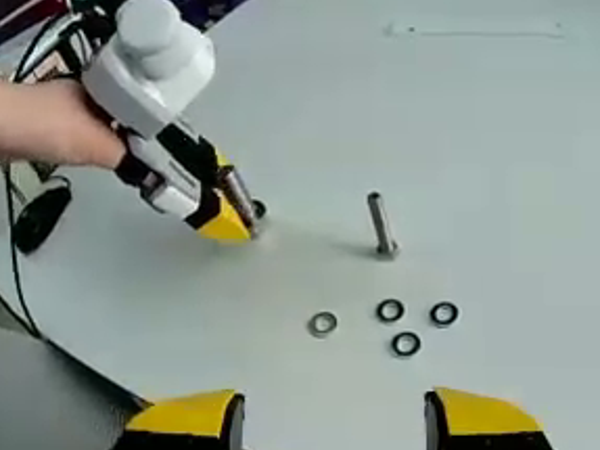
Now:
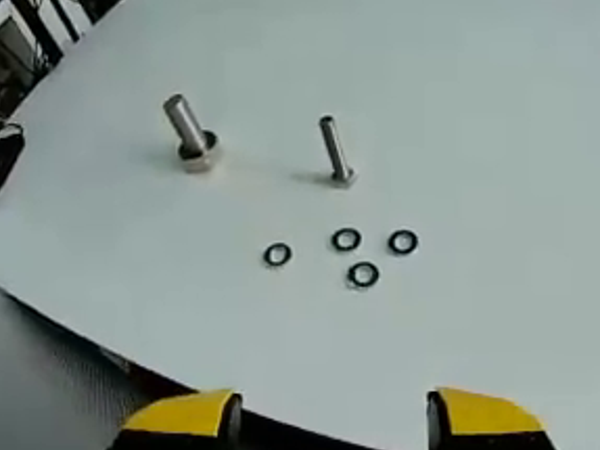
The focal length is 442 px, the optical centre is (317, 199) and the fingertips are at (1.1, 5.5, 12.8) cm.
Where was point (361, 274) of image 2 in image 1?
[403, 344]
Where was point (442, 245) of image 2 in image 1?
[481, 315]
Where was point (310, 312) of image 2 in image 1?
[353, 381]
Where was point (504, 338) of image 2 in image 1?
[537, 402]
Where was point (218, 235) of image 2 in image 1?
[266, 303]
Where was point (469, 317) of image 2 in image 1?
[504, 383]
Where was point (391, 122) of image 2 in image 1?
[434, 196]
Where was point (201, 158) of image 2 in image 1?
[250, 226]
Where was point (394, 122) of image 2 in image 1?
[436, 196]
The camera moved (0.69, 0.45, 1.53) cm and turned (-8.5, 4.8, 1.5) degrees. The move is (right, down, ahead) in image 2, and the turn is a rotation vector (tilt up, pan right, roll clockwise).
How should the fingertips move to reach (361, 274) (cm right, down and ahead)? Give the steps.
Same point in image 1: (403, 344)
Lens distortion: small
Without the rotation = (403, 344) rotated by (8.5, -4.8, -1.5) degrees = (365, 271)
Disparity in x = 365 - 361 = 4 px, too small to triangulate
Estimated depth ≈ 27.3 cm
Right of the camera = (x - centre x) × depth / focal length = (361 - 317) × 27.3 / 442 = 2.7 cm
Down from the camera = (y - centre y) × depth / focal length = (274 - 199) × 27.3 / 442 = 4.6 cm
Offset = (right, down, depth) - fingertips = (2.7, 4.6, 27.3) - (1.1, 5.5, 12.8) = (1.6, -0.9, 14.5) cm
Is that point where the fingertips would close? no
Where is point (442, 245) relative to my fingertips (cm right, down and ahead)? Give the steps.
Same point in image 1: (481, 315)
Lens distortion: too large to triangulate
Estimated depth ≈ 27.2 cm
Right of the camera ≈ 7.9 cm
Down from the camera ≈ 2.9 cm
Offset = (right, down, depth) - fingertips = (7.9, 2.9, 27.2) - (1.1, 5.5, 12.8) = (6.8, -2.6, 14.4) cm
Is that point where the fingertips would close? no
